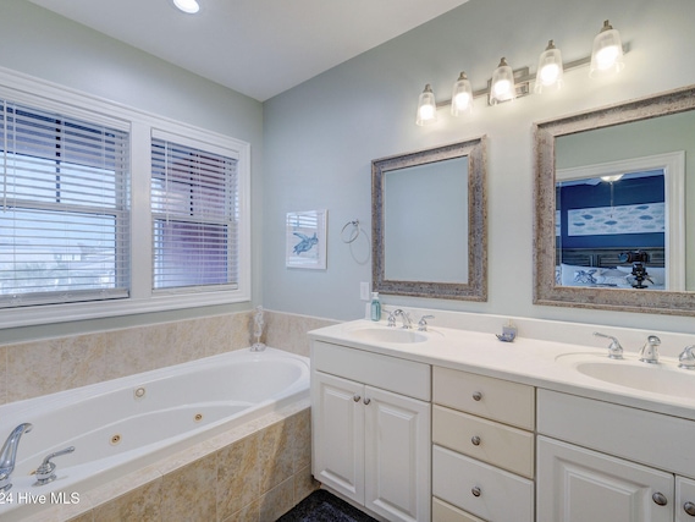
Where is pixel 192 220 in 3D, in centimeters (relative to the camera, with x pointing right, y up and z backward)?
(-117, 31, -254)

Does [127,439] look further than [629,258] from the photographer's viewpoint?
Yes

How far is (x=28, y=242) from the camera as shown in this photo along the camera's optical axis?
6.06 ft

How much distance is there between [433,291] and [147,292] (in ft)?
6.20

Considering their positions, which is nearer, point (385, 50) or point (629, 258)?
point (629, 258)

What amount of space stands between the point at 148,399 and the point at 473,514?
1942 millimetres

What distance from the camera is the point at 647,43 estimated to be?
1.28 metres

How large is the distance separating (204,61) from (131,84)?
50 centimetres

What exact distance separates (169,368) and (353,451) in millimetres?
1473

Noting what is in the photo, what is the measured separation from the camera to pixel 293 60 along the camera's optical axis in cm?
229

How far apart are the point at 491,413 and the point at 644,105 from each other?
137 centimetres

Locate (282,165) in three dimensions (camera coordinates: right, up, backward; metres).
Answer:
(-0.53, 0.80, -2.76)

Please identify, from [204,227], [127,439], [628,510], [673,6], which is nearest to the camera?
[628,510]

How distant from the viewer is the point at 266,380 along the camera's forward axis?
99.3 inches

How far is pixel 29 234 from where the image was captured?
1853 mm

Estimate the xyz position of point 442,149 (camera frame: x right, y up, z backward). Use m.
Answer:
(0.54, 0.63, -1.84)

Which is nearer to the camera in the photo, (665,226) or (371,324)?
(665,226)

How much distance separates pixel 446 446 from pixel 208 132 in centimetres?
261

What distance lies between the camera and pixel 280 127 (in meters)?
2.78

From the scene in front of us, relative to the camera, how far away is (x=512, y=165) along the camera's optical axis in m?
1.61

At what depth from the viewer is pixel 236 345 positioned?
2742 millimetres

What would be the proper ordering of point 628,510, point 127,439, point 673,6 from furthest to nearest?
point 127,439 → point 673,6 → point 628,510

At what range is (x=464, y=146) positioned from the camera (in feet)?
5.75
